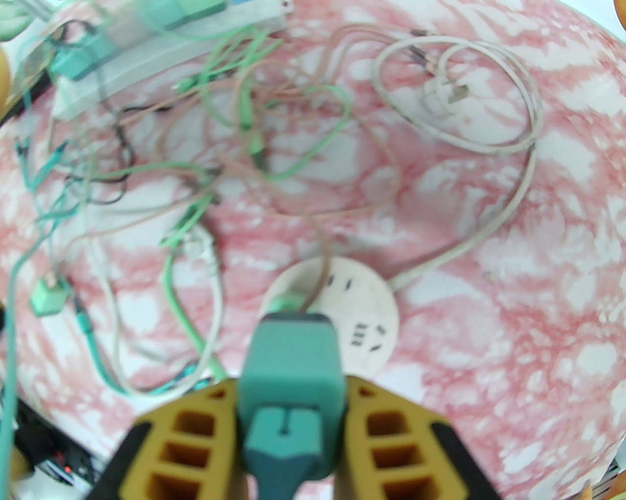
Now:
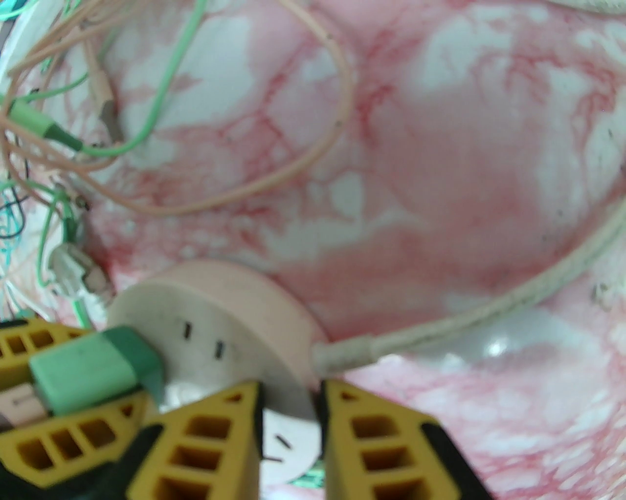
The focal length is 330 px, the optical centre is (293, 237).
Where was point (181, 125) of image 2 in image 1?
[312, 178]
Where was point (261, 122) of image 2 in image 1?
[355, 189]
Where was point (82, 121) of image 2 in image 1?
[225, 149]
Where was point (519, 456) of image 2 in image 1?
[461, 370]
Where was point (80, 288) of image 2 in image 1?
[205, 251]
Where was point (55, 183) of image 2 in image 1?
[176, 180]
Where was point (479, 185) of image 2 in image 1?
[435, 226]
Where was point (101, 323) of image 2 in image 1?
[188, 287]
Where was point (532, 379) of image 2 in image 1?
[460, 313]
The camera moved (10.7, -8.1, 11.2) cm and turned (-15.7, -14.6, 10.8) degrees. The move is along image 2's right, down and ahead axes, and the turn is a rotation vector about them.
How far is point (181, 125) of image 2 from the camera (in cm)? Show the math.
Same point in image 1: (312, 178)
Lens distortion: too large to triangulate
Depth by eye ~ 11.8 cm
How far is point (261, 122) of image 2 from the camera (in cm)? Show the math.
Same point in image 1: (355, 189)
Lens distortion: too large to triangulate
Depth by eye ~ 10.4 cm
